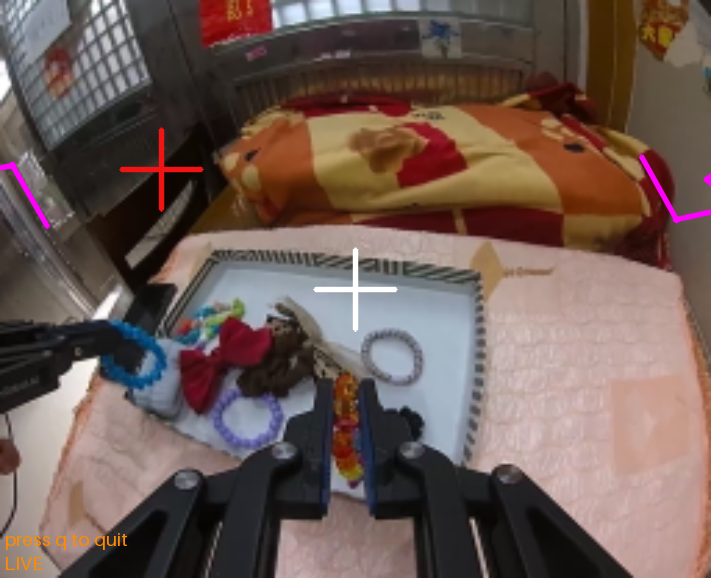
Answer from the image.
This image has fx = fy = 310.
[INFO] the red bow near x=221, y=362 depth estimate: 280 mm
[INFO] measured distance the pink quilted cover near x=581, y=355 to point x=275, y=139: 482 mm
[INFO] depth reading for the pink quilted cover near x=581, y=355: 264 mm
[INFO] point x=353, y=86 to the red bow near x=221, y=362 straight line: 570 mm
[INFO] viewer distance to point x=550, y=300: 311 mm
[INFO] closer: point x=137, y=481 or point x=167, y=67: point x=137, y=481
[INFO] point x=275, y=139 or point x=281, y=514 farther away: point x=275, y=139
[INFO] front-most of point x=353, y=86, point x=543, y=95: point x=543, y=95
